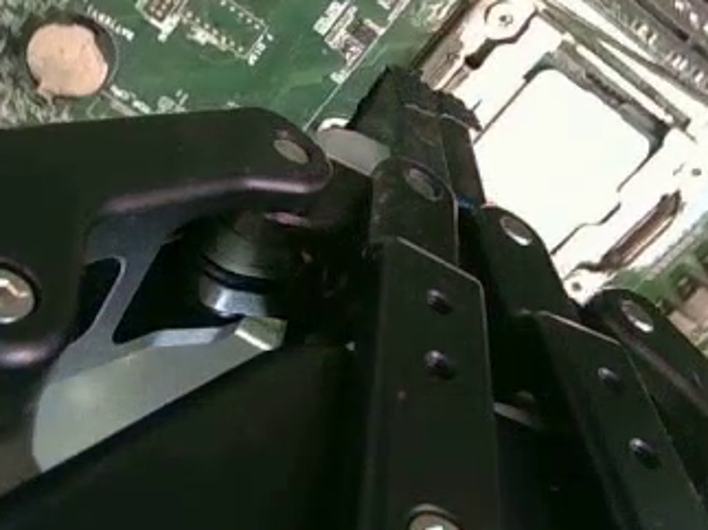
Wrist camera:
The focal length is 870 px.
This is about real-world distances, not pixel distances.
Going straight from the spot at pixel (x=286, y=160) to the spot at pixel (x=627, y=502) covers 5.6cm.
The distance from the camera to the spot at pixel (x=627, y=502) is 7.8cm.
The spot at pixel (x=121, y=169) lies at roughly 9.0cm from the camera.
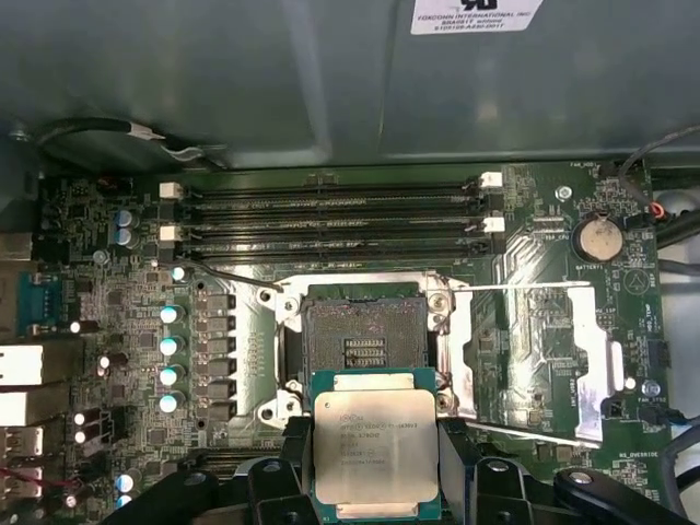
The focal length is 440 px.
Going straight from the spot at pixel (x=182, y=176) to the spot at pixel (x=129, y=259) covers 4.9cm.
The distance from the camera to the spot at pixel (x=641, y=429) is 20.2cm.
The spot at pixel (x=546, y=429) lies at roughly 20.3cm from the camera.
